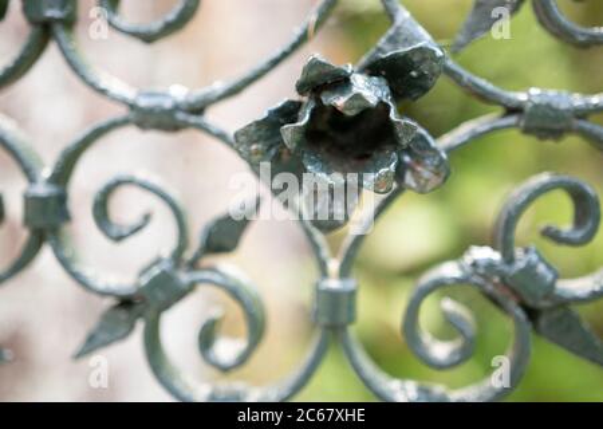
<question>What's the real length of the flower petal seen at column 354, row 168, longest dimension? Give it in millimetres. Tell me briefly.</question>
<answer>around 31 mm</answer>
<question>Along the viewing direction, how far away is the flower petal seen at column 354, row 168? Give it in millimetres. Tell me briefly.</question>
<answer>It's 419 mm away.</answer>
